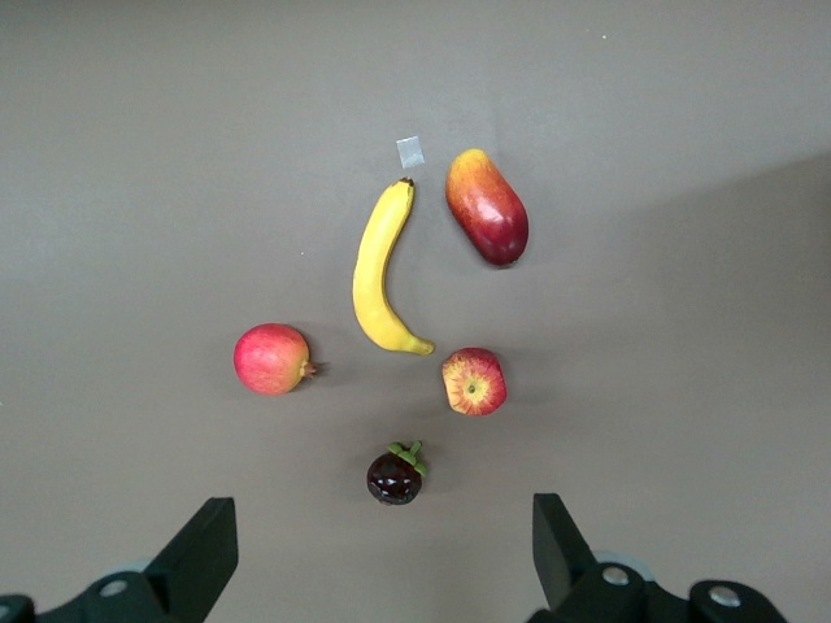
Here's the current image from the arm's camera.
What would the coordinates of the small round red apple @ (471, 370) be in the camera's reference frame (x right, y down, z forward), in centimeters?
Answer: 5.3, 5.4, 51.2
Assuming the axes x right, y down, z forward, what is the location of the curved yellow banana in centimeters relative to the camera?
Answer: -4.5, 0.0, 53.7
